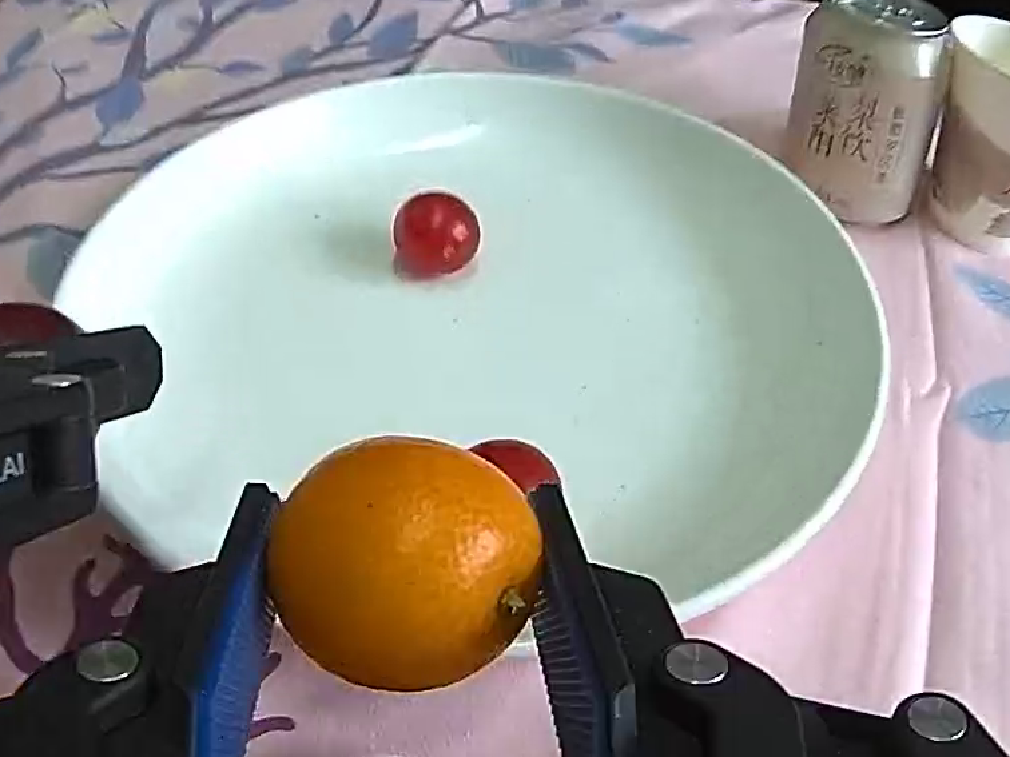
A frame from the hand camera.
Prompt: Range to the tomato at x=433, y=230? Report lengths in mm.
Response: 273 mm

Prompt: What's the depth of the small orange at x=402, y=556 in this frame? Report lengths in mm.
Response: 97 mm

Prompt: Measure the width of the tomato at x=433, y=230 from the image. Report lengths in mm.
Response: 29 mm

